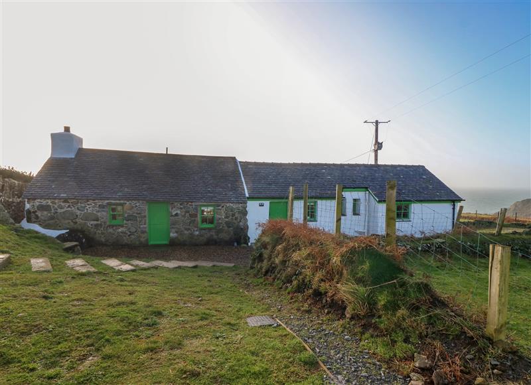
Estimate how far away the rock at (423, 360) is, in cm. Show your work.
Endpoints: (413, 363), (431, 363)
Real size ≈ 24.1 cm
Size in pixels = 431 - 413 = 18 px
Focal length ≈ 290 px
Depth = focal length * real size / size in pixels = 290 * 24.1 / 18 = 388.3 cm
